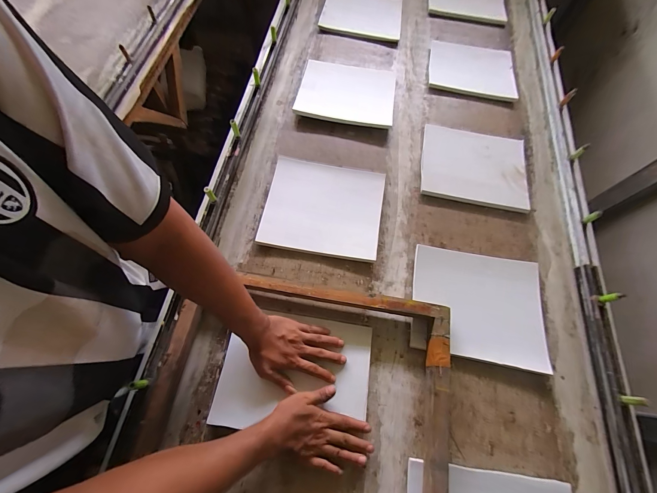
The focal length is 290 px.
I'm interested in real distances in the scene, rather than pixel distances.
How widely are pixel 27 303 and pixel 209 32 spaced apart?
1.649m

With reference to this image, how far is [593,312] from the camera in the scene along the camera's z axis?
1.909 ft

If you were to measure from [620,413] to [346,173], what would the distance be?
0.695 meters

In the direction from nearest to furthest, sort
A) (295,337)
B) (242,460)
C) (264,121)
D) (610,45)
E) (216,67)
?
(242,460)
(295,337)
(264,121)
(610,45)
(216,67)

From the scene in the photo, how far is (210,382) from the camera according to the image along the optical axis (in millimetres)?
529

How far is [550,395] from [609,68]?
1.202m

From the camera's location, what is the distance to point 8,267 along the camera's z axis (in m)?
0.212

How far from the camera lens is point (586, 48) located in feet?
3.792

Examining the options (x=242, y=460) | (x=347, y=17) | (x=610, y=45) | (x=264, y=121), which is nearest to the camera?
(x=242, y=460)

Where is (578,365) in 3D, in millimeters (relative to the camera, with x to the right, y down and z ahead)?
(491, 234, 563)

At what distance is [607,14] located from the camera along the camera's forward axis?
107.9 centimetres

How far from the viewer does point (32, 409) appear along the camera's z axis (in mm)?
247

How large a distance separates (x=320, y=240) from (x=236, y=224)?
0.196 m

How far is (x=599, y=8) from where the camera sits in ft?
3.716

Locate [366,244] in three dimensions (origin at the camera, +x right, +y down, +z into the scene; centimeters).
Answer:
(8.5, -0.6, 63.6)

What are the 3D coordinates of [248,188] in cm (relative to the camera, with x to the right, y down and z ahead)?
(-19.0, -13.8, 68.0)

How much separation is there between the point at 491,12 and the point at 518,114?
39.8cm

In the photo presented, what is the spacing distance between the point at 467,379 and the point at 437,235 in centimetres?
30.4

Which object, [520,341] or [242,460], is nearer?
[242,460]

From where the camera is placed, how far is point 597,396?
541 mm

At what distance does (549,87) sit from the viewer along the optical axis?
0.804 metres

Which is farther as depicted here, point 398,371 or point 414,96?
point 414,96

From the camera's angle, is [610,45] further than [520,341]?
Yes
